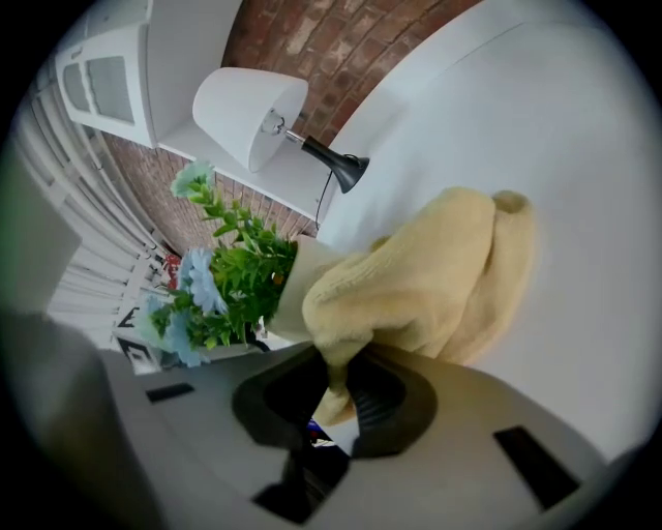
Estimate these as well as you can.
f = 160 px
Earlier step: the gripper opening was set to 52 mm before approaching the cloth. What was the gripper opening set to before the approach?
52 mm
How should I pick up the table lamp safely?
Hold it by its dark base and keep it upright, taking care not to crush the shade or tug the cord.
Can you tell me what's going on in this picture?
A dark gripper is at a soft yellow cloth on a white surface, near a potted plant with blue flowers and a white-shaded lamp, with a brick wall behind.
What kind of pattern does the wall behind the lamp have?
Reddish-brown brick pattern
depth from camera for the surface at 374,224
Approx. 20.1 cm.
